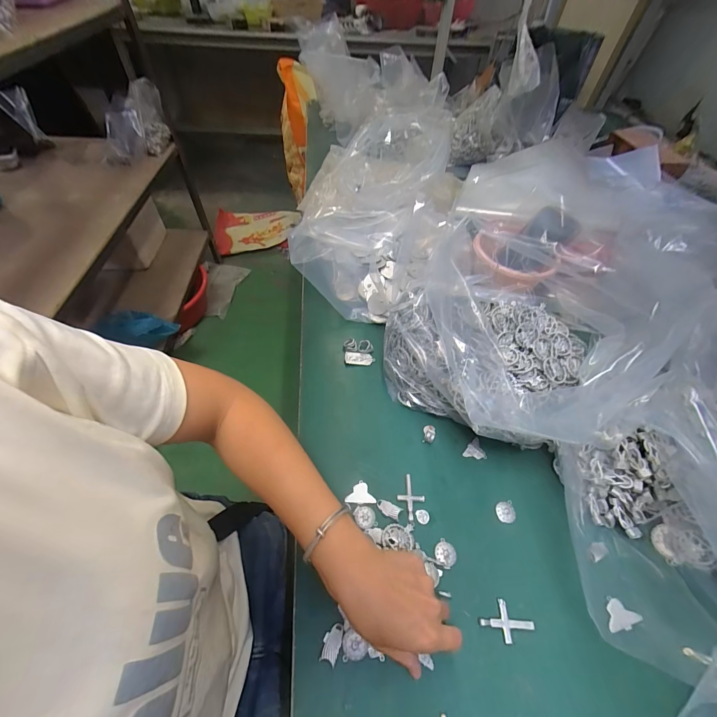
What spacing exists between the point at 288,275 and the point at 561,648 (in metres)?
1.67

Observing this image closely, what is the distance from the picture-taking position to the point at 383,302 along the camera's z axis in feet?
1.83

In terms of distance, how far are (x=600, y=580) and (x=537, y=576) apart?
7.0 cm

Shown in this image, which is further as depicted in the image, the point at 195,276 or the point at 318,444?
the point at 195,276

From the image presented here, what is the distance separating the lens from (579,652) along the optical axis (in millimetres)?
316

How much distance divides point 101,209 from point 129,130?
399 millimetres

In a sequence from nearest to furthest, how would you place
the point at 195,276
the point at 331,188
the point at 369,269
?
1. the point at 369,269
2. the point at 331,188
3. the point at 195,276

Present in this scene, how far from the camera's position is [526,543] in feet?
1.22

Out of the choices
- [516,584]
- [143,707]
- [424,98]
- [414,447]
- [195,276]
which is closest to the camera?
[143,707]

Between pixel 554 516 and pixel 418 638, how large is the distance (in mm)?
231

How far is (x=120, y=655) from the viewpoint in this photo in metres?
0.16

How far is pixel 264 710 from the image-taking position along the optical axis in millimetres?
365

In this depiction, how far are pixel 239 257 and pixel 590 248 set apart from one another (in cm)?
164.5

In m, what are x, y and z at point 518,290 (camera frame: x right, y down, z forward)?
(0.241, -0.103, 0.488)

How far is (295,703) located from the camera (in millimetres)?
282

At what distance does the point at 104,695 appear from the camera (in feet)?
0.50

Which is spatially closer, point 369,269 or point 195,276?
point 369,269

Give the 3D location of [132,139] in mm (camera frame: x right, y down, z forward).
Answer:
(-762, -740, 1098)

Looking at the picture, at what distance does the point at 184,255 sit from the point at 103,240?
1.930 feet

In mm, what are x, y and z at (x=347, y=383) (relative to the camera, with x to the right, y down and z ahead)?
(-17, 38, 496)

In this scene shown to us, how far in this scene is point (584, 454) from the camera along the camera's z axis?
1.309 ft

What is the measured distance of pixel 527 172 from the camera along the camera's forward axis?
0.68m

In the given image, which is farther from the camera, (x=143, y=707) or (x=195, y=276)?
(x=195, y=276)
